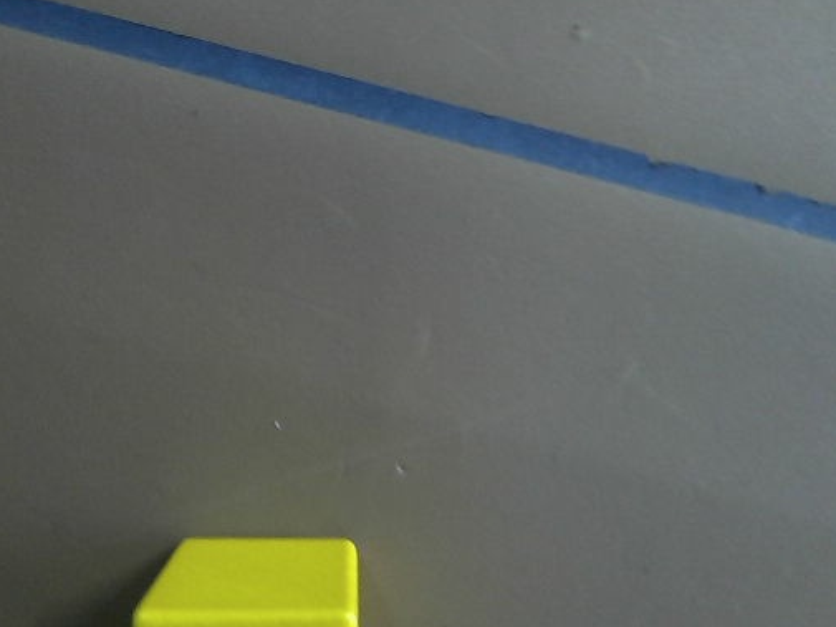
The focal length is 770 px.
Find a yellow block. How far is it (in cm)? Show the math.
Location: (245, 616)
Endpoints: (134, 616), (356, 616)
Span in pixels = 356 - 134 = 222 px
Actual span ≈ 4.8 cm
Depth = focal length * actual span / span in pixels = 770 * 4.8 / 222 = 16.6 cm
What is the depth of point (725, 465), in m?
0.214
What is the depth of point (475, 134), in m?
0.214
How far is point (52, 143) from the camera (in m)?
0.216
